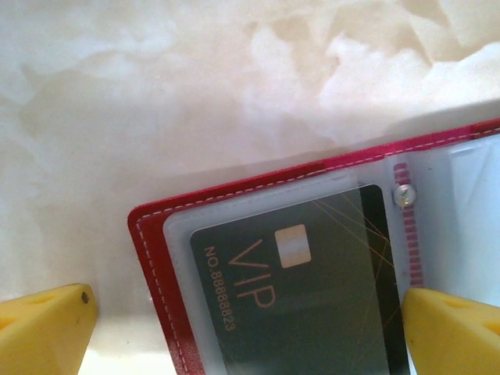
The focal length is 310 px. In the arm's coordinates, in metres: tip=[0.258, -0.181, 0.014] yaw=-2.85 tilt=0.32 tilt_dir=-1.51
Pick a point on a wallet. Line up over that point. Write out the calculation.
Wallet: pixel (280, 271)
Going straight down, the gripper lands at: (247, 302)
Offset right in the image: about 0.007 m
Offset up in the image: about 0.014 m
Image right, in the arm's axes = (cos(yaw), sin(yaw)) = (cos(-2.85), sin(-2.85)) = (-0.958, -0.287)
Image up, in the arm's axes = (-sin(yaw), cos(yaw)) = (0.287, -0.958)
Move = offset right * image right + offset up * image up = 0.007 * (-0.958, -0.287) + 0.014 * (0.287, -0.958) = (-0.003, -0.015) m
Goal = tip + move = (0.258, -0.181) + (-0.003, -0.015) = (0.255, -0.196) m
Length of the move = sqrt((-0.003)^2 + (-0.015)^2) = 0.015 m
Already lined up (within 0.02 m)? 0.015 < 0.02, so yes
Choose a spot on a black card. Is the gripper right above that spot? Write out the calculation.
Black card: pixel (298, 277)
Going straight down, the gripper lands at: (247, 302)
Offset right in the image: about 0.012 m
Offset up in the image: about 0.012 m
Image right, in the arm's axes = (cos(yaw), sin(yaw)) = (cos(-2.85), sin(-2.85)) = (-0.958, -0.287)
Image up, in the arm's axes = (-sin(yaw), cos(yaw)) = (0.287, -0.958)
Move = offset right * image right + offset up * image up = 0.012 * (-0.958, -0.287) + 0.012 * (0.287, -0.958) = (-0.008, -0.015) m
Goal = tip + move = (0.258, -0.181) + (-0.008, -0.015) = (0.250, -0.196) m
Length of the move = sqrt((-0.008)^2 + (-0.015)^2) = 0.017 m
Lined up (within 0.02 m)? 0.017 < 0.02, so yes
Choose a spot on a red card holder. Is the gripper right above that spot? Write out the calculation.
Red card holder: pixel (148, 218)
Going straight down, the gripper lands at: (247, 302)
Offset right in the image: about -0.027 m
Offset up in the image: about 0.028 m
Image right, in the arm's axes = (cos(yaw), sin(yaw)) = (cos(-2.85), sin(-2.85)) = (-0.958, -0.287)
Image up, in the arm's axes = (-sin(yaw), cos(yaw)) = (0.287, -0.958)
Move = offset right * image right + offset up * image up = -0.027 * (-0.958, -0.287) + 0.028 * (0.287, -0.958) = (0.034, -0.019) m
Goal = tip + move = (0.258, -0.181) + (0.034, -0.019) = (0.292, -0.200) m
Length of the move = sqrt(0.034^2 + (-0.019)^2) = 0.039 m
Lined up (within 0.02 m)? 0.039 >= 0.02, so no
